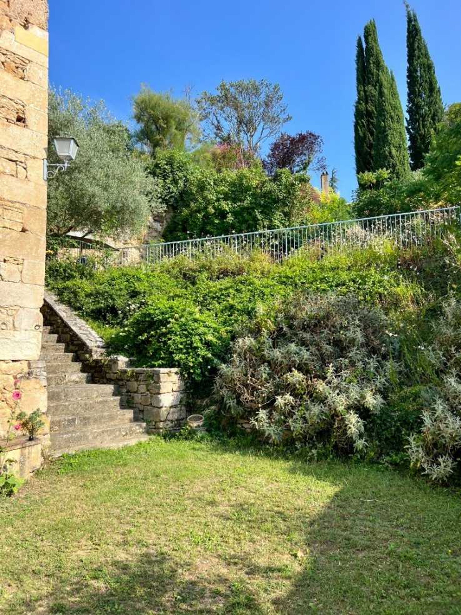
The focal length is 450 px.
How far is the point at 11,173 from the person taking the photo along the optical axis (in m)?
5.18

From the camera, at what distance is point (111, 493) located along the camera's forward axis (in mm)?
4379

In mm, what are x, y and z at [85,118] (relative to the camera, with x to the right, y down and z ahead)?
(-5108, -6660, 15734)

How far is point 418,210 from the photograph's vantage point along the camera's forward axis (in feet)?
40.2

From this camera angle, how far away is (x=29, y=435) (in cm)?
511

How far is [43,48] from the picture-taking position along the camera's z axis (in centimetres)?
557

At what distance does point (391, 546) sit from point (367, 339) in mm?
3687

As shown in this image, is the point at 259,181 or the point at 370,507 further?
the point at 259,181

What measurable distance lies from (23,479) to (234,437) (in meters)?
2.72

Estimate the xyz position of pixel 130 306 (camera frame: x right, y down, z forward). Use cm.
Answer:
(-215, -1, 959)

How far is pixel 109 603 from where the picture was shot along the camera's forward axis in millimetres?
2639

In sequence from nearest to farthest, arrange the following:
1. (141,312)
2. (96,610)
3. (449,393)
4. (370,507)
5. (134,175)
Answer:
(96,610) < (370,507) < (449,393) < (141,312) < (134,175)

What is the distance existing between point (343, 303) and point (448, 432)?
3.00 m

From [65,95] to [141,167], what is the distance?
133 inches

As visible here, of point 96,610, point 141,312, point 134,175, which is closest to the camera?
point 96,610

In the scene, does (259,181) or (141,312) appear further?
(259,181)

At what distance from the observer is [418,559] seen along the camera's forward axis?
9.92ft

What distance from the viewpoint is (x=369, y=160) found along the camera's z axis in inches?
862

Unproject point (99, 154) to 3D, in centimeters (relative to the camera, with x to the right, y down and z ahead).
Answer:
(-428, -497, 1452)

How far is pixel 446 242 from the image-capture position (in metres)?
8.13

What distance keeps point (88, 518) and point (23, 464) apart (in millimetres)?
1489

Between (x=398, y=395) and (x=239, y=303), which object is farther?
(x=239, y=303)

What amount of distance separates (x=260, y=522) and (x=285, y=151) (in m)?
21.8
